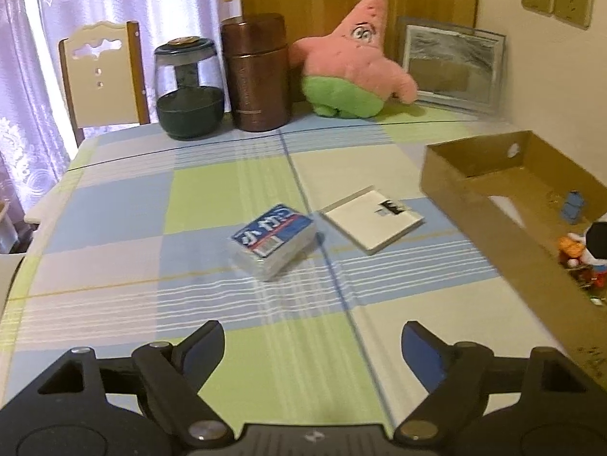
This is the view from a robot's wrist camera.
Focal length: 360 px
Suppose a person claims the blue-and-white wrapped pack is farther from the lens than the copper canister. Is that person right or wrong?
wrong
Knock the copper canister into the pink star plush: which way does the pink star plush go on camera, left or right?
right
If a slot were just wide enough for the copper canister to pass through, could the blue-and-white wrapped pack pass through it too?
yes
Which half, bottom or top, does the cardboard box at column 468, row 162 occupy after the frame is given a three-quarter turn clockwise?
top
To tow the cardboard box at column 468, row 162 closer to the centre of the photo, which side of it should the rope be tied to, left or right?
left
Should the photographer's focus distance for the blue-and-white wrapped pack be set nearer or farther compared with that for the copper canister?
nearer
